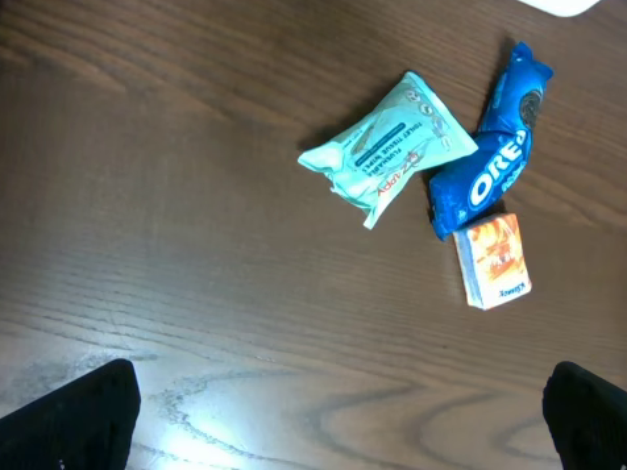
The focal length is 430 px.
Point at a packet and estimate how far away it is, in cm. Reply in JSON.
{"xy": [410, 136], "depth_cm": 32.0}
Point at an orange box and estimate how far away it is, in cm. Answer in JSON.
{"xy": [489, 246], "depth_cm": 36.1}
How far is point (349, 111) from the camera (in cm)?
35.0
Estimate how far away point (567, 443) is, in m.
0.086
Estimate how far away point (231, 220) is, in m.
0.326
